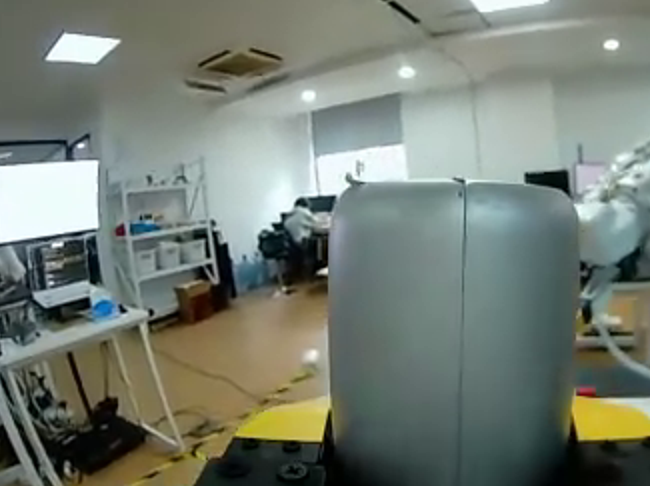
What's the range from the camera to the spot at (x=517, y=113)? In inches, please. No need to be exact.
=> The distance between the lens and the spot at (x=517, y=113) is 171 inches.
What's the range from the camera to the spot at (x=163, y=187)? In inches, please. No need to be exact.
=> The distance between the lens and the spot at (x=163, y=187) is 178 inches.
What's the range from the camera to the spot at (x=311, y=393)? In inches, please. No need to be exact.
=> The distance between the lens and the spot at (x=311, y=393) is 98 inches.
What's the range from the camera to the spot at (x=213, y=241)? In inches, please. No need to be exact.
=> The distance between the lens and the spot at (x=213, y=241) is 198 inches.
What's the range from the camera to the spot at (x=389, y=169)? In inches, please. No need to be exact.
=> The distance between the lens and the spot at (x=389, y=169) is 209 inches.
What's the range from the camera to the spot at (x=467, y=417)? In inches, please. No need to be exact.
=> The distance between the lens and the spot at (x=467, y=417) is 3 inches.
